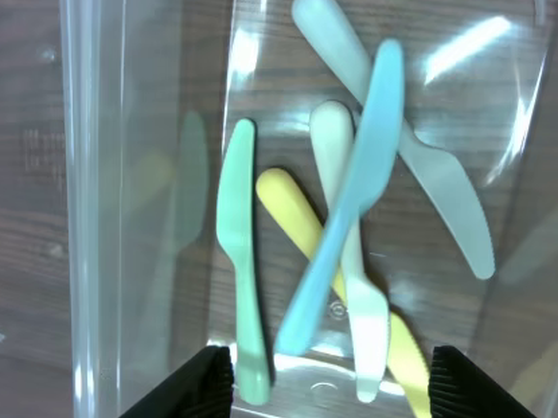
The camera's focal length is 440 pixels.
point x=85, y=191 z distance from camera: 16.2 cm.
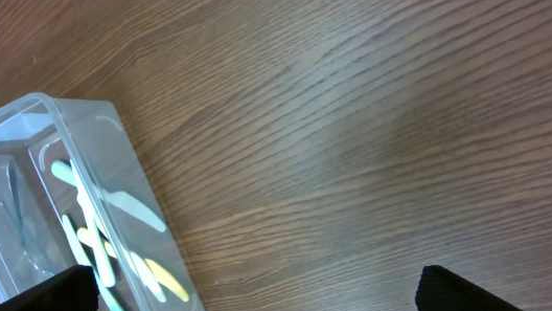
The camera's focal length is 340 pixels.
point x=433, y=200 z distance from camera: 32.1 cm.
